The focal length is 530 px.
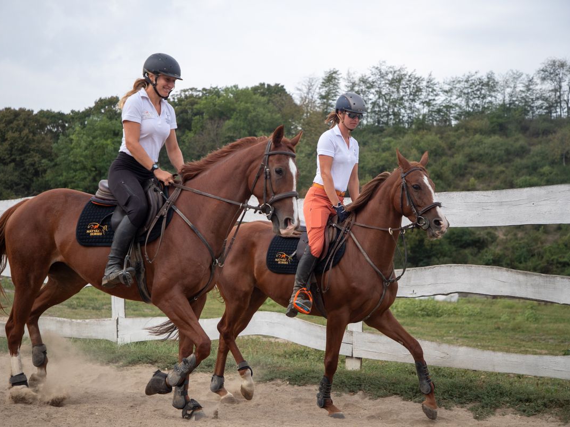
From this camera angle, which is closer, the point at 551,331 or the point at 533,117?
the point at 551,331

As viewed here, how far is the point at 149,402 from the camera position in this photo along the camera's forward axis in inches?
228

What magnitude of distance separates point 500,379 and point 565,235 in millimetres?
17288

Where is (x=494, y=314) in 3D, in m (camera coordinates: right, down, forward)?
(5.07, 2.43, 13.03)

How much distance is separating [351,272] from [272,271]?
1.04m

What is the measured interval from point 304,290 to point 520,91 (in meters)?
33.5

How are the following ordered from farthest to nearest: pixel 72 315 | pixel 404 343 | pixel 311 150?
pixel 311 150, pixel 72 315, pixel 404 343

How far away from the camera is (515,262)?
21.4 metres

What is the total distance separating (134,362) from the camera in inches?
294

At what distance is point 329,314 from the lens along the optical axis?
5.64 meters

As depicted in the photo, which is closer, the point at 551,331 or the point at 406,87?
the point at 551,331

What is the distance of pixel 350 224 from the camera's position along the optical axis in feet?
19.3

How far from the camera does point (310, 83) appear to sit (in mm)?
33515

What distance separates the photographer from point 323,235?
5710 millimetres

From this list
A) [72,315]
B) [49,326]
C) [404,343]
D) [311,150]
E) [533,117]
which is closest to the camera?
[404,343]

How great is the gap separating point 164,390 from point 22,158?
21.9 m

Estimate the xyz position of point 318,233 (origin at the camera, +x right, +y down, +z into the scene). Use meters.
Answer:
(0.36, 0.21, 5.72)

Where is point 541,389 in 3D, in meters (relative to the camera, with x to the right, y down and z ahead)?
(2.84, 1.95, 5.98)

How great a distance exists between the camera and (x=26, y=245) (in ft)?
18.9

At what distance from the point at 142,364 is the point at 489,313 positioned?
29.7ft

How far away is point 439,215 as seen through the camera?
515 centimetres

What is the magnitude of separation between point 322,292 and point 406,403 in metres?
1.52

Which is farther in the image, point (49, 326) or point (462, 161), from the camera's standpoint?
point (462, 161)
